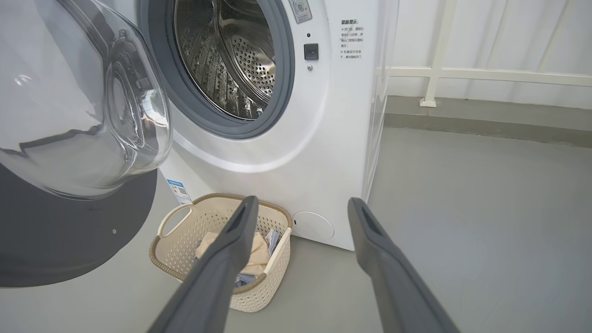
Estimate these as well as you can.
How far do you reckon the spot at [430, 157] is from the spot at [267, 170]? [cm] Round it. Approximately 68 centimeters.
What's the depth of the basket at [184, 222] in this frame? [cm] Round it. About 54 centimeters from the camera.
What is the depth value of the spot at [430, 157]? [cm] Round it. The spot at [430, 157] sits about 85 centimeters away.
From the camera's point of view, is the spot at [220, 65] more than 90 centimeters away? no
In this image, is the spot at [156, 227] over 90 centimeters away from the camera? no
Please compute the straight-line distance between the basket at [184, 222] and the spot at [244, 168]. [cm] Round it. It's about 20 centimeters.
